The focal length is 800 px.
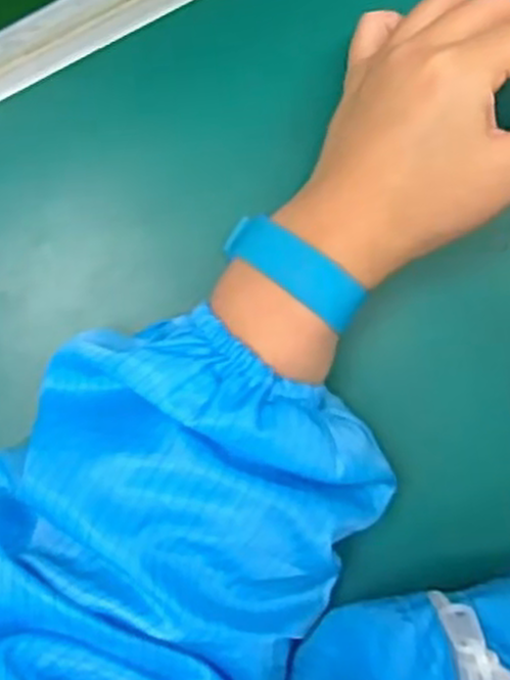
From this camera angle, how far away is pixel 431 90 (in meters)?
0.307

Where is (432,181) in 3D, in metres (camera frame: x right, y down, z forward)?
(0.069, -0.063, 0.318)

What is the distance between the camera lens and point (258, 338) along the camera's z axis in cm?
32.0

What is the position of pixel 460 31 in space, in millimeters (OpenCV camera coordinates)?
(82, -124, 315)

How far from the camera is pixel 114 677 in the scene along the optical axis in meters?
0.299

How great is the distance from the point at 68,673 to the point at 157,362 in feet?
0.354

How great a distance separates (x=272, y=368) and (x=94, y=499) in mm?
82

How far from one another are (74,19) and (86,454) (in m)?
0.222

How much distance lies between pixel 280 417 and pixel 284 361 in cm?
2.2

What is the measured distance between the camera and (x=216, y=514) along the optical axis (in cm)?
30.5

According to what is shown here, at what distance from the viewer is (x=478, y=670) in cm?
25.1

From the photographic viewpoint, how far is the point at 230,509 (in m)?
0.305

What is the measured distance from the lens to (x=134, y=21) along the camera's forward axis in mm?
386

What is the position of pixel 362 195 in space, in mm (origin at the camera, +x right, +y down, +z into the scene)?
(42, -59, 323)

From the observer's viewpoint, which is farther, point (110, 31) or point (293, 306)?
point (110, 31)

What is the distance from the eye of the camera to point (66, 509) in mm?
296

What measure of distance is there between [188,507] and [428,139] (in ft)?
0.541

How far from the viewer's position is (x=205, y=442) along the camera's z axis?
0.305 meters

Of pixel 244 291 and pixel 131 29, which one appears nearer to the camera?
pixel 244 291

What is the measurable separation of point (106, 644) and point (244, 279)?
0.140m

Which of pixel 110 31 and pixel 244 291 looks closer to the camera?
pixel 244 291
